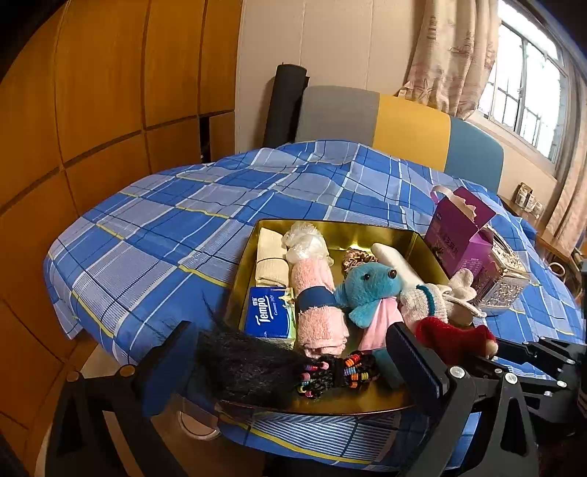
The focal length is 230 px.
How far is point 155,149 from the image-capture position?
760mm

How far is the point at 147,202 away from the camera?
500mm

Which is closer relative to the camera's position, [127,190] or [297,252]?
[297,252]

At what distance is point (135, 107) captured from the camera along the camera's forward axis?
1.844ft

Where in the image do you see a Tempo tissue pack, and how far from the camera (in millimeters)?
[269, 312], 237 millimeters

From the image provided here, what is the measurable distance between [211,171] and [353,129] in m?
0.685

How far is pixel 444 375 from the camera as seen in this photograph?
62mm

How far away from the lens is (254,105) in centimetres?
120.4

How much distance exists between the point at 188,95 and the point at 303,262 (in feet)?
3.510

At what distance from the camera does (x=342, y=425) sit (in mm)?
167

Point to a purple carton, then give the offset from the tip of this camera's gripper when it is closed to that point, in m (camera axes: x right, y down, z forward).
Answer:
(462, 235), offset (0.228, -0.063, 0.106)

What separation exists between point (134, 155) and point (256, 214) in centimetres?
66.0

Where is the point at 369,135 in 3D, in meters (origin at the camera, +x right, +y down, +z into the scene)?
(0.370, -0.567, 0.906)

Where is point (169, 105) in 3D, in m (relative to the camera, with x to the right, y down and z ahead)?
(-0.540, -0.671, 0.725)

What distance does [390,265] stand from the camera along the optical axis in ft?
0.995

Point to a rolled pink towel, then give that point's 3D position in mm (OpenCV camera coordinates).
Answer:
(319, 289), at (32, 38, 254)

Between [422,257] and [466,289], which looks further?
[422,257]

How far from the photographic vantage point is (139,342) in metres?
0.218

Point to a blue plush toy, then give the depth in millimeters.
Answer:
(371, 289), 231 millimeters

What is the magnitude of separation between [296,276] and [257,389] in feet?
0.507

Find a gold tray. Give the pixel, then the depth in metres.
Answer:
[341, 229], 0.362 metres

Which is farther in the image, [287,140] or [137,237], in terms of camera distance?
[287,140]
